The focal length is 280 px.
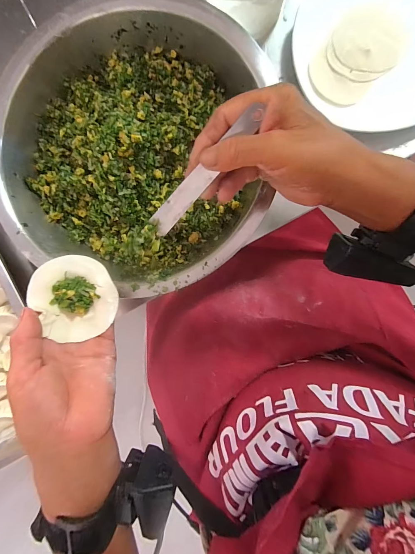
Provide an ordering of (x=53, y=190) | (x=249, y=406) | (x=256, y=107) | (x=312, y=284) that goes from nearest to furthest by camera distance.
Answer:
(x=256, y=107) → (x=53, y=190) → (x=249, y=406) → (x=312, y=284)

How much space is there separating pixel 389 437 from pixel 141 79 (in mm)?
403

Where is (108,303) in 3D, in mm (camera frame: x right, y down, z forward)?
(-83, 21, 228)

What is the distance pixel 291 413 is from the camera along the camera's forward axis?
0.268 meters

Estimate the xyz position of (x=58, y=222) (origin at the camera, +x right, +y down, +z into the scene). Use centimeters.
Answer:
(-17.1, -6.3, 30.0)

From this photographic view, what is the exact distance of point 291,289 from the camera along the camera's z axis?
408 mm

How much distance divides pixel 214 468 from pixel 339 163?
0.303 meters

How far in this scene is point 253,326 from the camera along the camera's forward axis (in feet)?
1.150

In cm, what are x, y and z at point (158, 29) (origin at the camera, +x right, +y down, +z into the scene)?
(-4.9, -24.9, 25.5)

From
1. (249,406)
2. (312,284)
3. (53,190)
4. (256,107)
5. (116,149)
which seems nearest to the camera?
(256,107)

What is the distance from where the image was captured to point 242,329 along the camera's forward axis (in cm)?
35.1

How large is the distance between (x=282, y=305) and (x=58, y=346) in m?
0.291

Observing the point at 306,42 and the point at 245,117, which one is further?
the point at 306,42

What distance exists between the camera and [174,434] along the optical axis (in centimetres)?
38.2

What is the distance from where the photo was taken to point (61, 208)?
289 mm

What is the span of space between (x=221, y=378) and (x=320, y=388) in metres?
0.109

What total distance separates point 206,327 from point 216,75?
0.294 m

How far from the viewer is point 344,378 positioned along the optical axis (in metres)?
0.299

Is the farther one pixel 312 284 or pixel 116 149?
pixel 312 284

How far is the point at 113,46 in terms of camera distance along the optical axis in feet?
0.882

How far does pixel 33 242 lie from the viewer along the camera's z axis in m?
0.260

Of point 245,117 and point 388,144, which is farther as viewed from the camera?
point 388,144

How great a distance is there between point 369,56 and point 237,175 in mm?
228
